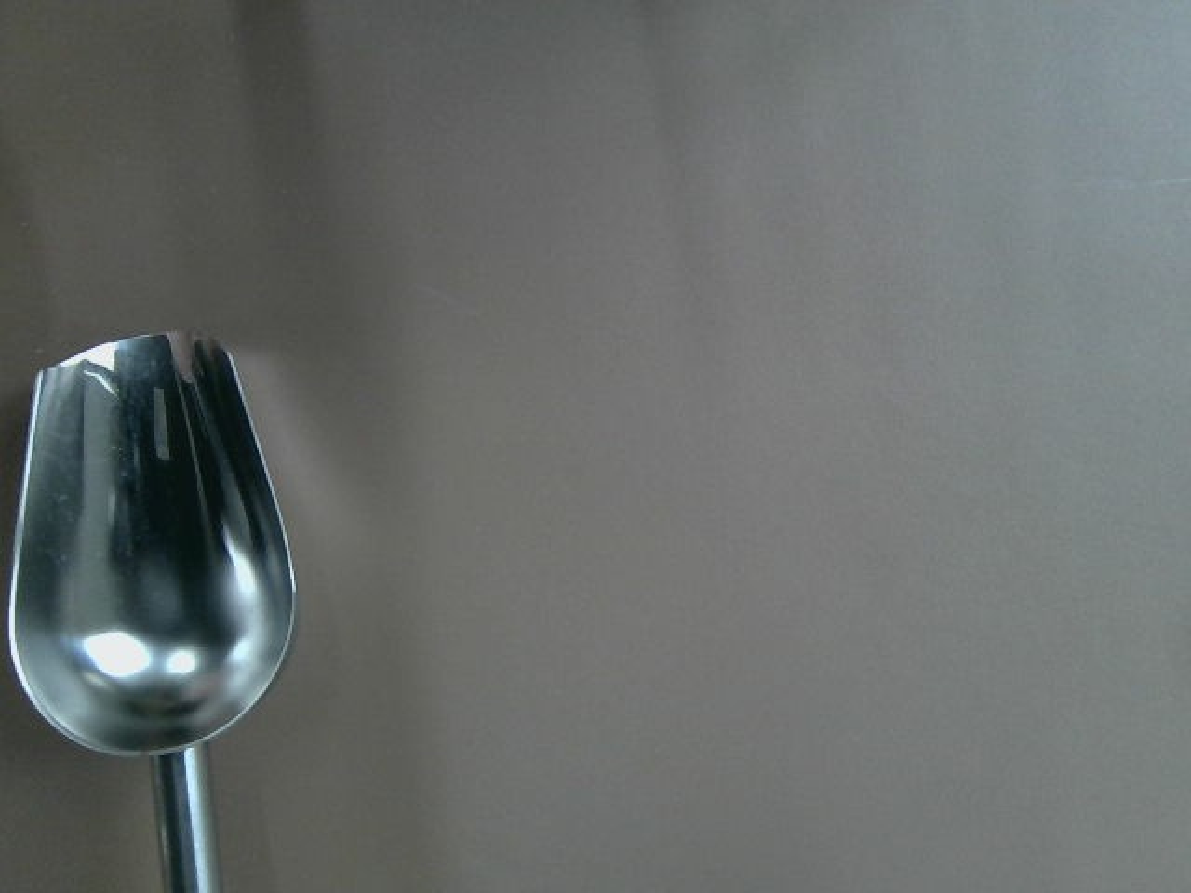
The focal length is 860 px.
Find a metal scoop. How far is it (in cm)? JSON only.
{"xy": [151, 614], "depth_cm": 30.4}
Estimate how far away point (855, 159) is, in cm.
32.9
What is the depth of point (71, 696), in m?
0.289
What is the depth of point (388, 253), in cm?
32.5
